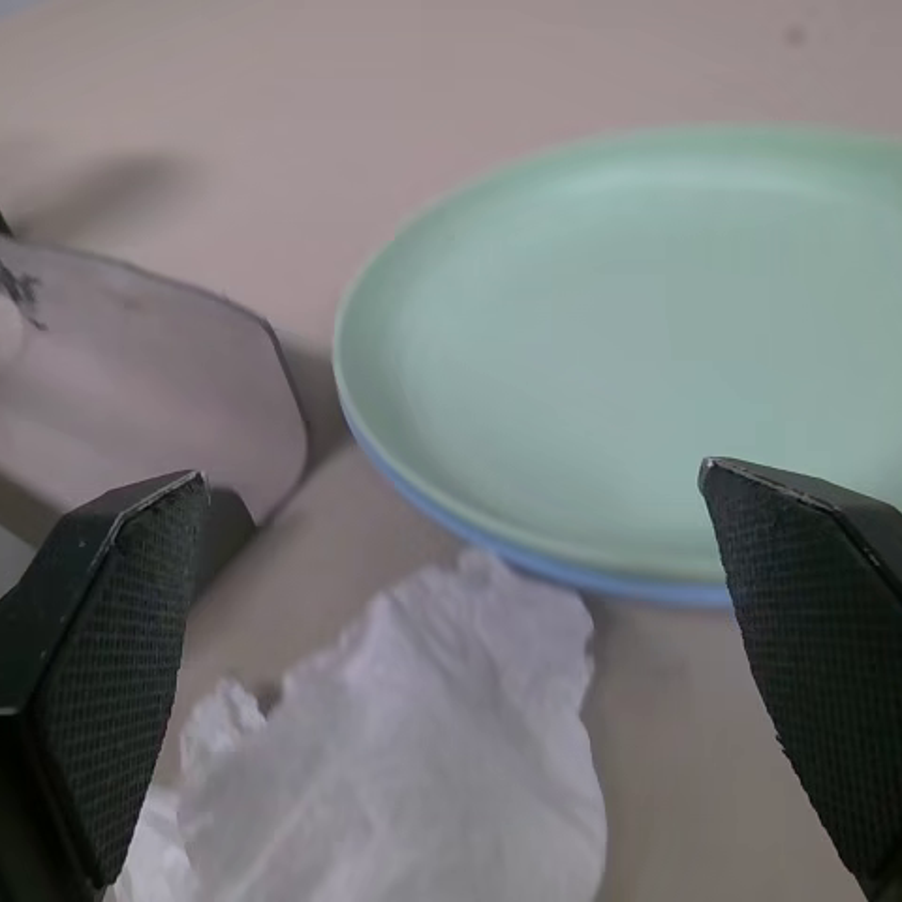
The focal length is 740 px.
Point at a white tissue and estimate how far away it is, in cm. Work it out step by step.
Position in the image: (418, 769)
Endpoints: (186, 727), (581, 727)
Apparent size = 581 − 186 = 395 px
True size ≈ 8.8 cm
Depth = focal length × true size / apparent size = 740 × 8.8 / 395 = 16.5 cm
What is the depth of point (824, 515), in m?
0.074
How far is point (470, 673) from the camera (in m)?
0.167
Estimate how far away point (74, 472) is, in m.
0.252
